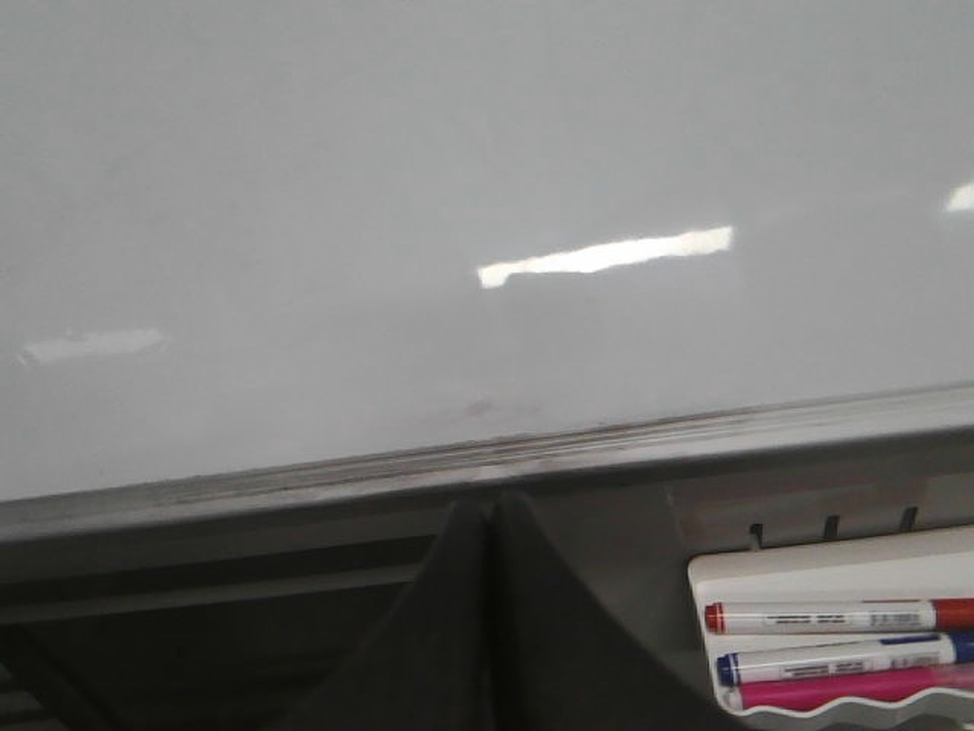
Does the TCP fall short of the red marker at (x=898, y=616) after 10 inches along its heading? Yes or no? No
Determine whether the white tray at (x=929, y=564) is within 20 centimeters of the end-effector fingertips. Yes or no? No
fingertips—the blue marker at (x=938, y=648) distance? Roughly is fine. Approx. 0.36 meters
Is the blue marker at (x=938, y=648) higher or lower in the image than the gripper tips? Lower
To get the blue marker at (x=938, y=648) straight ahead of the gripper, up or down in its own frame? Down
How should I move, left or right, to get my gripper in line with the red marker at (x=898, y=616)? Right
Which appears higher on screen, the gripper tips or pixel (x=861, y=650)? The gripper tips
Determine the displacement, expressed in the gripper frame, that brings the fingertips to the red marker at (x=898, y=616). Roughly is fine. 0.21 meters right, then 0.19 meters down, then 0.21 meters forward
